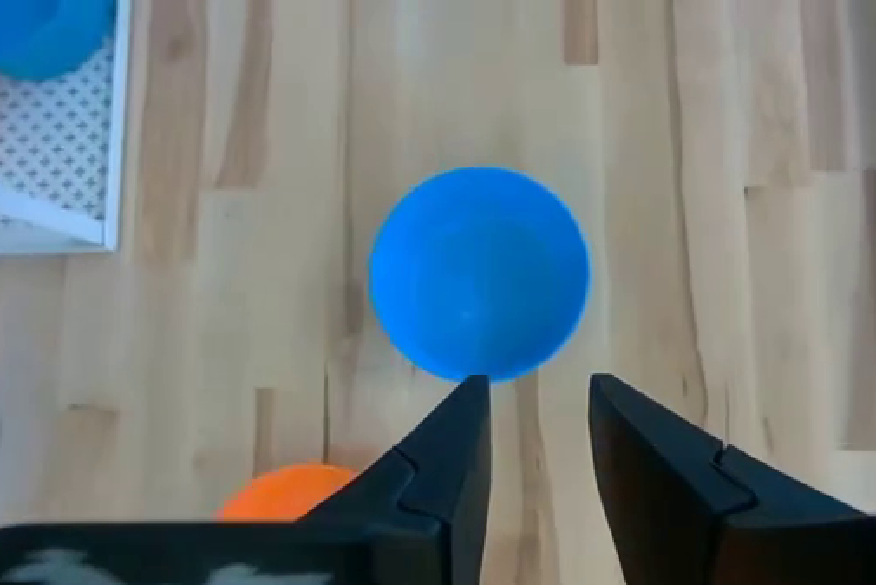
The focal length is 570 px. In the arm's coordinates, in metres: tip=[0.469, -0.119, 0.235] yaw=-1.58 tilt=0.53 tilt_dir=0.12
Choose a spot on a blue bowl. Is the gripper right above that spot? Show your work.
Blue bowl: pixel (479, 259)
Going straight down, the gripper lands at: (545, 405)
Offset right in the image ≈ -0.040 m
Offset up in the image ≈ 0.090 m
Image right, in the arm's axes = (cos(yaw), sin(yaw)) = (cos(-1.58), sin(-1.58)) = (-0.009, -1.000)
Image up, in the arm's axes = (-sin(yaw), cos(yaw)) = (1.000, -0.009)
Move = offset right · image right + offset up · image up = -0.040 · (-0.009, -1.000) + 0.090 · (1.000, -0.009) = (0.090, 0.039) m
Target = tip + move = (0.469, -0.119) + (0.090, 0.039) = (0.559, -0.080) m
Length of the move = √(0.090² + 0.039²) = 0.098 m
Lined up (within 0.02 m)? 0.098 ≥ 0.02, so no
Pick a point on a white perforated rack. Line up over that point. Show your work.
White perforated rack: pixel (37, 155)
Going straight down, the gripper lands at: (545, 405)
Offset right in the image ≈ -0.337 m
Offset up in the image ≈ 0.164 m
Image right, in the arm's axes = (cos(yaw), sin(yaw)) = (cos(-1.58), sin(-1.58)) = (-0.009, -1.000)
Image up, in the arm's axes = (-sin(yaw), cos(yaw)) = (1.000, -0.009)
Move = offset right · image right + offset up · image up = -0.337 · (-0.009, -1.000) + 0.164 · (1.000, -0.009) = (0.167, 0.336) m
Target = tip + move = (0.469, -0.119) + (0.167, 0.336) = (0.636, 0.217) m
Length of the move = √(0.167² + 0.336²) = 0.375 m
Lined up to begin with (within 0.02 m)? 0.375 ≥ 0.02, so no
